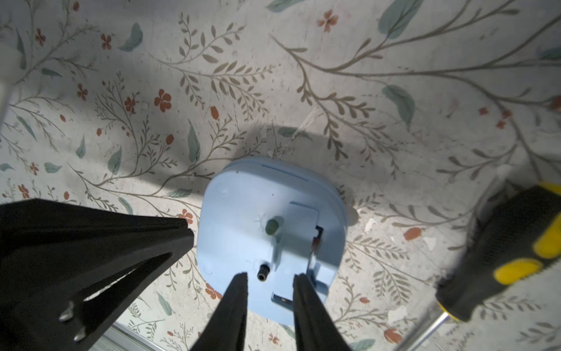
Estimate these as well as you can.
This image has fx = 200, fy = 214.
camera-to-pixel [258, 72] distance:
14 centimetres
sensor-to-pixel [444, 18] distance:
10 centimetres
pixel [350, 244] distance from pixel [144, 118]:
20 centimetres
